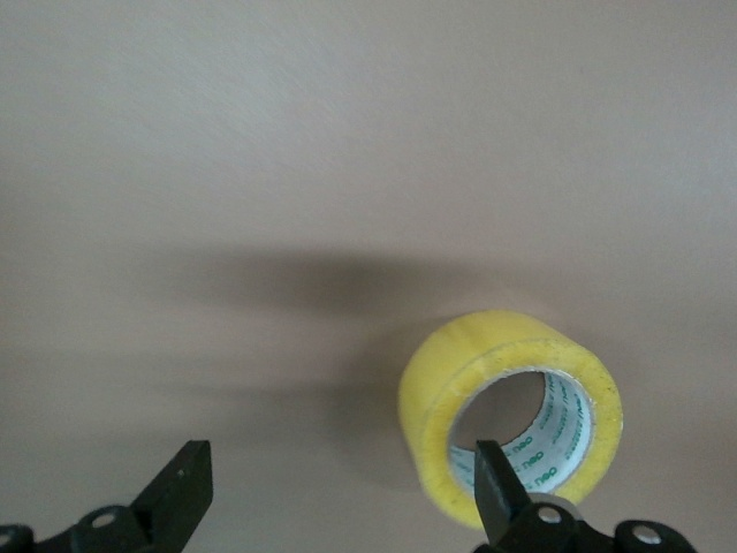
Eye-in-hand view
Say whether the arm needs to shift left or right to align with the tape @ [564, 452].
Right
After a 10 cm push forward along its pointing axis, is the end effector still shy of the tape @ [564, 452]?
No
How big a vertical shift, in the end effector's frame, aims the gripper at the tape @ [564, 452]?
4.0 cm down
